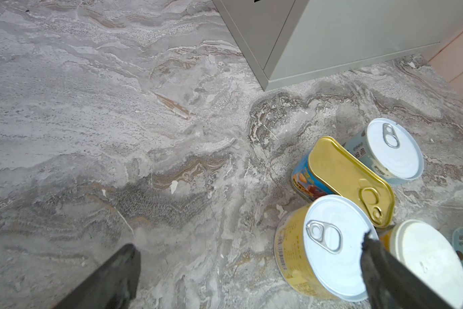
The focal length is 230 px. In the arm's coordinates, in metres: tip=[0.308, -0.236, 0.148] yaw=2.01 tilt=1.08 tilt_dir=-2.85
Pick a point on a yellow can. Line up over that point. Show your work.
Yellow can: at (320, 233)
Spot straight below the gripper: (205, 274)
Gap right in the picture ≈ 0.087 m
Gap up in the picture ≈ 0.024 m
Picture right, in the arm's axes = (cos(yaw), sin(yaw)) = (cos(2.01), sin(2.01)) = (-0.425, 0.905)
Picture up, in the arm's axes = (-sin(yaw), cos(yaw)) = (-0.905, -0.425)
Move = gap right × picture right + gap up × picture up = 0.087 × (-0.425, 0.905) + 0.024 × (-0.905, -0.425) = (-0.059, 0.069) m
Target = tip + move = (0.308, -0.236) + (-0.059, 0.069) = (0.249, -0.167) m
Distance to move = √((-0.059)² + 0.069²) = 0.091 m
Already lined up (within 0.02 m)? 0.091 ≥ 0.02, so no
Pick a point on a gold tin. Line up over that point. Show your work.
Gold tin: at (329, 171)
Spot straight below the gripper: (205, 274)
Gap right in the picture ≈ 0.115 m
Gap up in the picture ≈ 0.082 m
Picture right, in the arm's axes = (cos(yaw), sin(yaw)) = (cos(2.01), sin(2.01)) = (-0.425, 0.905)
Picture up, in the arm's axes = (-sin(yaw), cos(yaw)) = (-0.905, -0.425)
Move = gap right × picture right + gap up × picture up = 0.115 × (-0.425, 0.905) + 0.082 × (-0.905, -0.425) = (-0.123, 0.069) m
Target = tip + move = (0.308, -0.236) + (-0.123, 0.069) = (0.185, -0.167) m
Distance to move = √((-0.123)² + 0.069²) = 0.141 m
Already lined up (within 0.02 m)? 0.141 ≥ 0.02, so no
